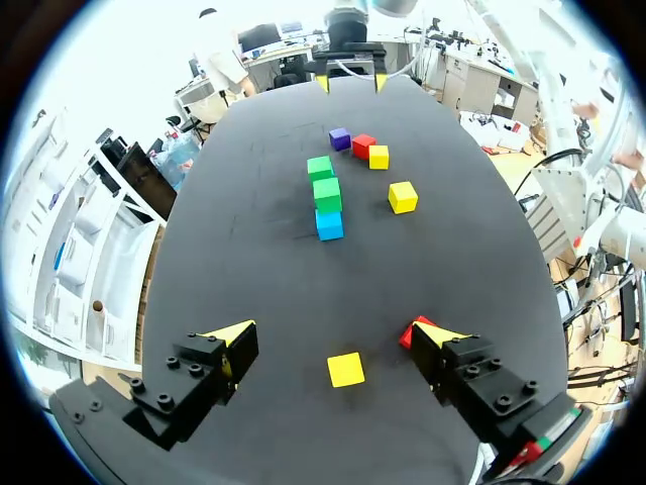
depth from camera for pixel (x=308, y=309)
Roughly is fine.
approx. 24 cm
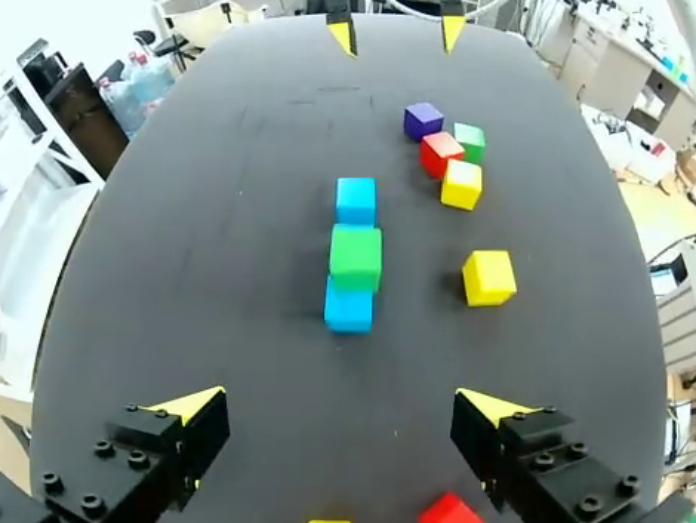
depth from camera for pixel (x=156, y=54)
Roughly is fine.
approx. 147 cm
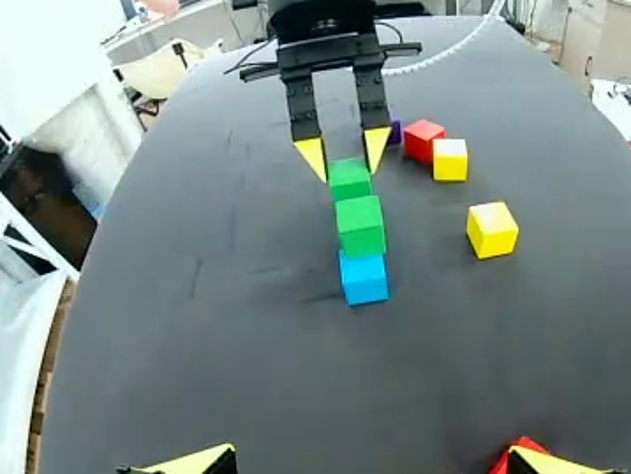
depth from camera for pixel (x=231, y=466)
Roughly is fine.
approx. 10 cm
